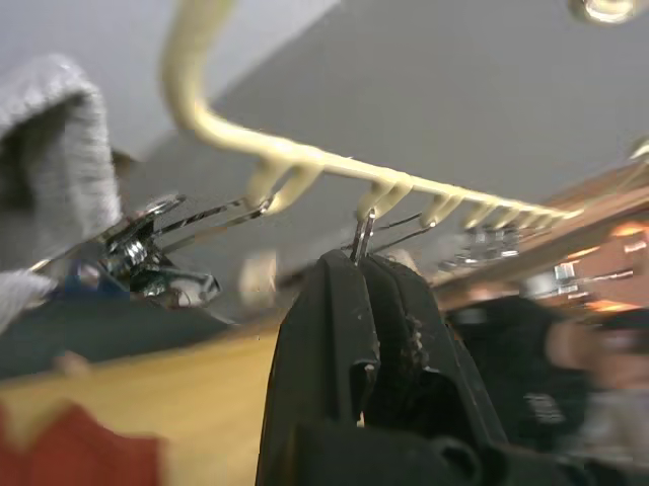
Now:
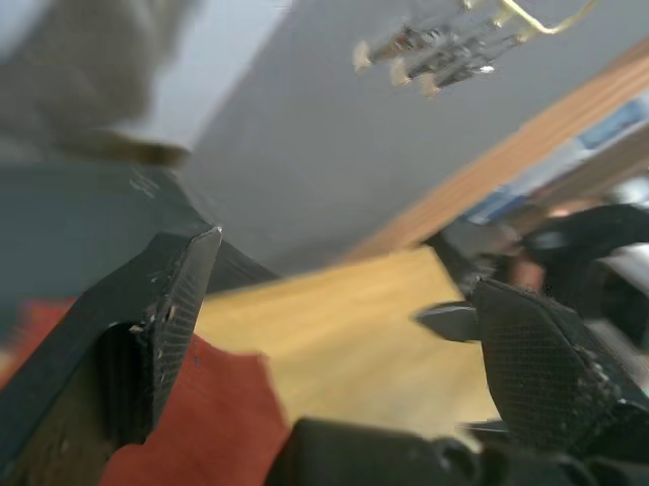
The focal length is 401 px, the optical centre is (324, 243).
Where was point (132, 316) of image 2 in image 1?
on the gripper
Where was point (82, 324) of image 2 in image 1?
on the gripper
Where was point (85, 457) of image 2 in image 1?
on the gripper
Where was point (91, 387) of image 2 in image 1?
on the gripper
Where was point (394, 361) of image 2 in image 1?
hidden
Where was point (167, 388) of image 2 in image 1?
on the gripper
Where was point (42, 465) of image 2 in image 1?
on the gripper
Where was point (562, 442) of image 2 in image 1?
on the gripper
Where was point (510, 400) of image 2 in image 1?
on the gripper
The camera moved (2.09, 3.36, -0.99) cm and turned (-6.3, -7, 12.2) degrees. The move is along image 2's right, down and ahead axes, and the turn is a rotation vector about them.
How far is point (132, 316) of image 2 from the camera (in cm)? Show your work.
Match in image 1: it moves with the camera, so can't triangulate
Depth by eye: about 6.1 cm
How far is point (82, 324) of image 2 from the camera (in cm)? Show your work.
Match in image 1: it moves with the camera, so can't triangulate
Depth by eye: about 6.0 cm
